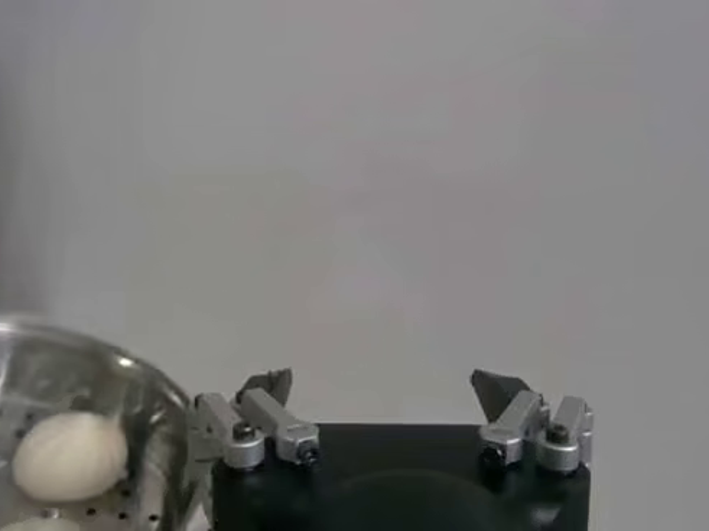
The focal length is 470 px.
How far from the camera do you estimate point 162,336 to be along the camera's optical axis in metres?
0.606

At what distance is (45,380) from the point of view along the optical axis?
42.8cm

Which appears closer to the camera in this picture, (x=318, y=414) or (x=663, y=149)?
(x=663, y=149)

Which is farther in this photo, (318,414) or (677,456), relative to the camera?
(318,414)

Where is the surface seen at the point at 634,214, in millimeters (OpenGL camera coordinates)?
(222, 41, -370)

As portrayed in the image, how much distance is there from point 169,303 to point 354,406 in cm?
27.1

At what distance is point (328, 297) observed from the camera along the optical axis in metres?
0.527

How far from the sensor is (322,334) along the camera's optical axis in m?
0.530

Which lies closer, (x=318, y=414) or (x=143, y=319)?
(x=318, y=414)

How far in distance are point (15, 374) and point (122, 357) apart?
0.299ft

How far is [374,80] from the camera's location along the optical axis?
0.495 meters

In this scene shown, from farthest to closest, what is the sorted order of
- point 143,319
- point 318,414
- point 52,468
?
1. point 143,319
2. point 318,414
3. point 52,468

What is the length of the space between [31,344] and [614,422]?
1.664 ft

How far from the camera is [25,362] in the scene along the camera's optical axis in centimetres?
42.3

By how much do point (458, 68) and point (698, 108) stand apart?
19.9 centimetres

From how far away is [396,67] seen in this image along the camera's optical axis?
0.481 m

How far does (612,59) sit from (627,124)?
55 mm

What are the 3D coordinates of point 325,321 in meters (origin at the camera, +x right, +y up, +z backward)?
(-0.032, -0.062, -0.529)

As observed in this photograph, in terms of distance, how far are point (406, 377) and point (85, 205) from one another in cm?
44.9

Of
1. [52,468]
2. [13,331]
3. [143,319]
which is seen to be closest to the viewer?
[52,468]

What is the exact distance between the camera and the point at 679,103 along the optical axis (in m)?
0.355

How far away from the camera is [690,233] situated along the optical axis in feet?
1.165

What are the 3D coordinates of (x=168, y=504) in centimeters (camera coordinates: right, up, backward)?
(-15.1, -19.4, -38.2)
